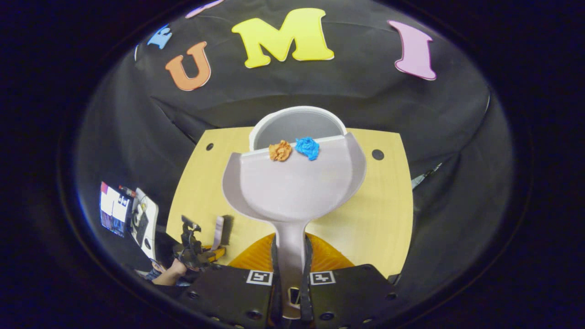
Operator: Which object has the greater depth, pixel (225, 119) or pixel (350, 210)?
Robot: pixel (225, 119)
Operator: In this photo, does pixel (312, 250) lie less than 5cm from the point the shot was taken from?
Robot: no
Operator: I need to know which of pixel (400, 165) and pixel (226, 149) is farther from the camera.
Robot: pixel (226, 149)
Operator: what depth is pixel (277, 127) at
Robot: 39.4cm
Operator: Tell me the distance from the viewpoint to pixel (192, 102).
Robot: 59.4cm
